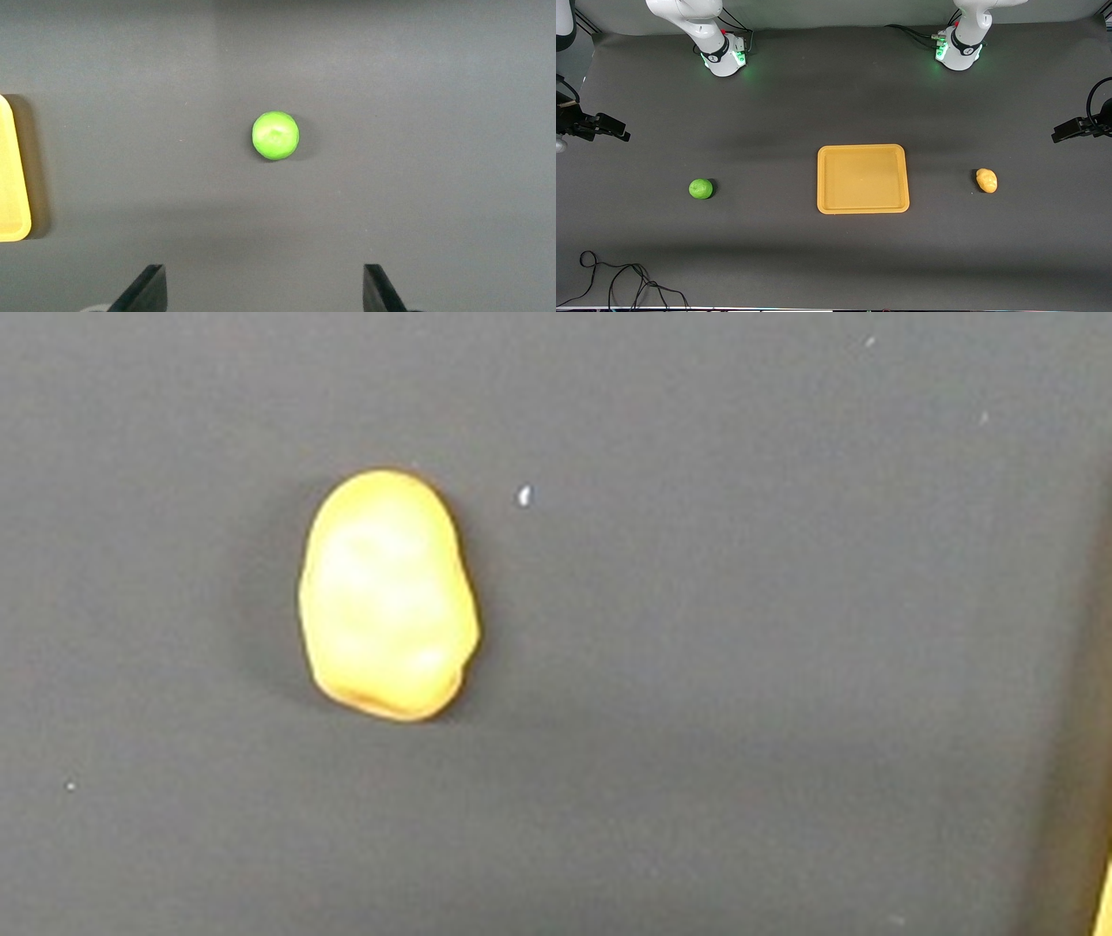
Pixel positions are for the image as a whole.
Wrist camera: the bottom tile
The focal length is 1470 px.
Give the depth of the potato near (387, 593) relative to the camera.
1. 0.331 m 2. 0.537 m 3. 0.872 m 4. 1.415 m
2.

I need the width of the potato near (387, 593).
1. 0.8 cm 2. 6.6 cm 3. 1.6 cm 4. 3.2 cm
2.

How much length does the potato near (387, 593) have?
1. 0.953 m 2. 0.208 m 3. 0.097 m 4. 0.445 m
3.

